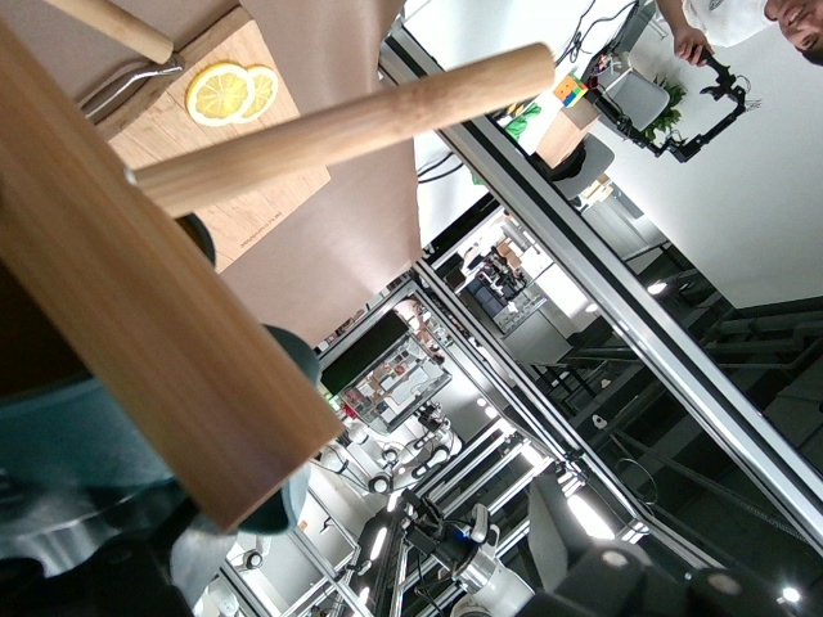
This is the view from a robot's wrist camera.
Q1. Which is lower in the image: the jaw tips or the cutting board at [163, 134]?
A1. the jaw tips

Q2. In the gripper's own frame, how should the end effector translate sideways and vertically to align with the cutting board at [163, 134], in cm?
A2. 19 to the left; 19 up

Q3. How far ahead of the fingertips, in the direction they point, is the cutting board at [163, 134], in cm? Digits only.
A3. 25

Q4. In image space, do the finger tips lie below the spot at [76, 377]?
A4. yes

